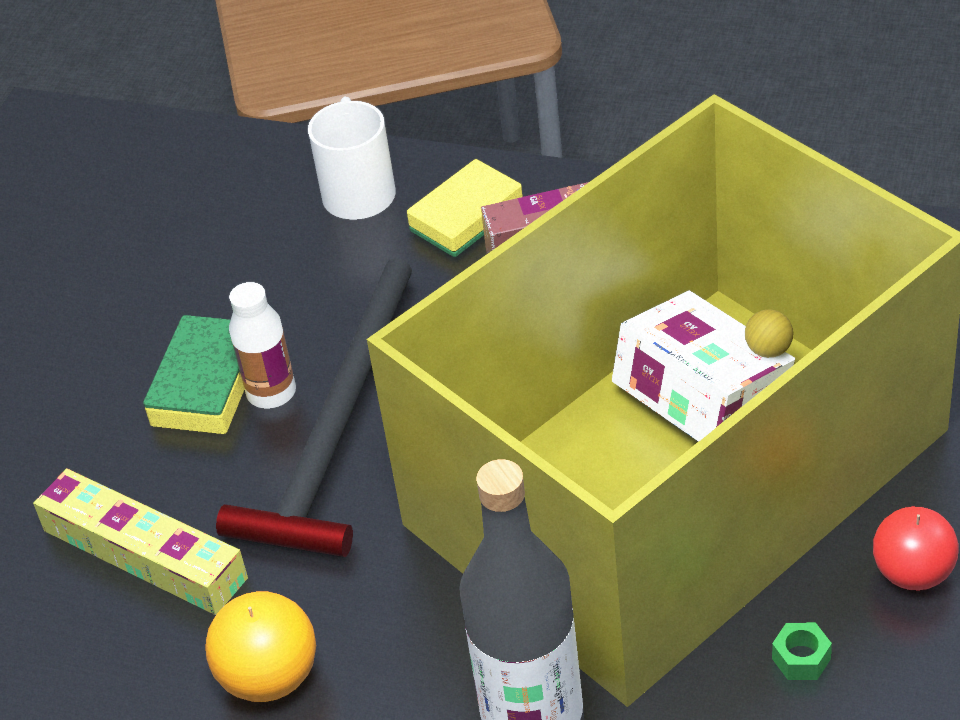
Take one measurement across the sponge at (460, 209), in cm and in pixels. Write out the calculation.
True size ≈ 10.0 cm
Edges: (424, 238), (505, 175)
Size in the image = sqrt((505 - 424)^2 + (238 - 175)^2) = 103 px
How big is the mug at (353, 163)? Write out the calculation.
True size ≈ 11.3 cm
Edges: (341, 101), (364, 217)
Size in the image = sqrt((364 - 341)^2 + (217 - 101)^2) = 118 px
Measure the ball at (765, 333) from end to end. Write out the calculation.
True size ≈ 3.9 cm
Edges: (744, 333), (792, 333)
Size in the image = 792 - 744 = 48 px
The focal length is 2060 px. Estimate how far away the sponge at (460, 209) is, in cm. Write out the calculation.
Distance = focal length * true size / size in the image = 2060 * 10.0 / 103 = 200.0 cm
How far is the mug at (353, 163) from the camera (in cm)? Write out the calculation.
Distance = focal length * true size / size in the image = 2060 * 11.3 / 118 = 197.3 cm
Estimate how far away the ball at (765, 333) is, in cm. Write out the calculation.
Distance = focal length * true size / size in the image = 2060 * 3.9 / 48 = 167.4 cm
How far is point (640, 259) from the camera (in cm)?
173.4
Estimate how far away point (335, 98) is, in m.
2.685
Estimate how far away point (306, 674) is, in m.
1.571
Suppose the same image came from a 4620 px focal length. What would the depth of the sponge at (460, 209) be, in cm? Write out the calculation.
Distance = focal length * true size / size in the image = 4620 * 10.0 / 103 = 448.5 cm
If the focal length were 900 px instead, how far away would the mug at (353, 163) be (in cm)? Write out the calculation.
Distance = focal length * true size / size in the image = 900 * 11.3 / 118 = 86.2 cm
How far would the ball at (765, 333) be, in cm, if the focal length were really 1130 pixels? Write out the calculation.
Distance = focal length * true size / size in the image = 1130 * 3.9 / 48 = 91.8 cm
